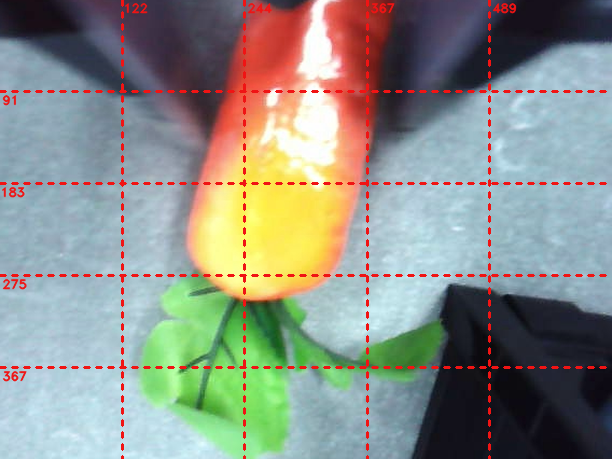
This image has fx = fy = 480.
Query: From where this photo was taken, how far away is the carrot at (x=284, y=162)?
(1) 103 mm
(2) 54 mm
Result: 1
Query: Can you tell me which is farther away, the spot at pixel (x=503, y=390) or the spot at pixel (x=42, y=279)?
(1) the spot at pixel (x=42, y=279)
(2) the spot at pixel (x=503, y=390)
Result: 1
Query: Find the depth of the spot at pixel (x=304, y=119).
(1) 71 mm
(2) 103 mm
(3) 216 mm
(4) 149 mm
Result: 2
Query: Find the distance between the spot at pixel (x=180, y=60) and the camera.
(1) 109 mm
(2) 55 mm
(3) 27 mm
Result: 1
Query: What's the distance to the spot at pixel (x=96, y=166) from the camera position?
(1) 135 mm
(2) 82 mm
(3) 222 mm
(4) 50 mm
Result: 1
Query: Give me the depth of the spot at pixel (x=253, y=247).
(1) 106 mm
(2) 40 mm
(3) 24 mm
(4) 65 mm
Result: 1
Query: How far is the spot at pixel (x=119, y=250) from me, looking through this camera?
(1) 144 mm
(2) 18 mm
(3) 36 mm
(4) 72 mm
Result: 1
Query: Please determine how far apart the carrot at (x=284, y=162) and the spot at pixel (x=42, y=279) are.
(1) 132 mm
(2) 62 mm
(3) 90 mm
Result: 3
